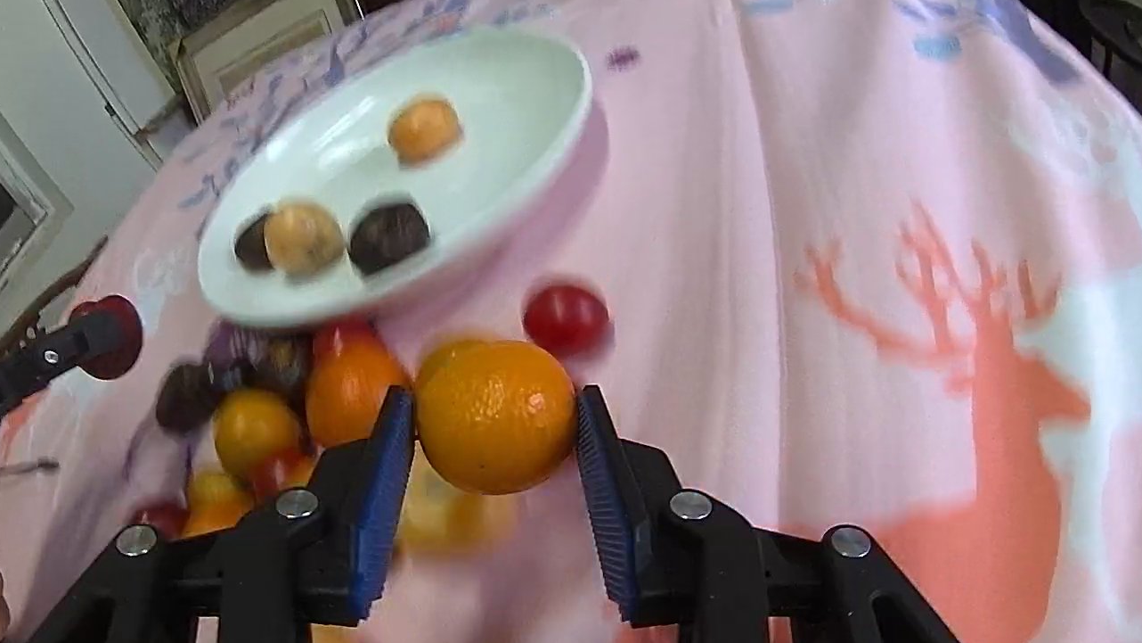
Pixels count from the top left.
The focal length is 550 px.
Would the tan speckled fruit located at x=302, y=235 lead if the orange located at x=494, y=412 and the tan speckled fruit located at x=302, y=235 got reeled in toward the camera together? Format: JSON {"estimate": "no"}
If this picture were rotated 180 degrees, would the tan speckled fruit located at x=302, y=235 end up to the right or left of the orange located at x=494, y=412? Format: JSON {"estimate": "right"}
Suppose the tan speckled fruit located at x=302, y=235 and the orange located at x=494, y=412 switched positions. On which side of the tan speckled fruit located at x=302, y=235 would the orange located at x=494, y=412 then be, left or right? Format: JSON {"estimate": "left"}
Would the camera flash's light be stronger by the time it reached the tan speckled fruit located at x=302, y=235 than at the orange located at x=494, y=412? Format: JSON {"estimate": "no"}
